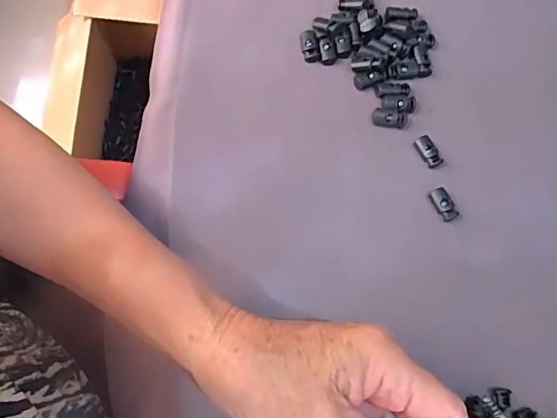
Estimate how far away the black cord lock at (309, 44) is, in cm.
32.8
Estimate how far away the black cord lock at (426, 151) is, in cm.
30.7
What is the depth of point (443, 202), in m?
0.294
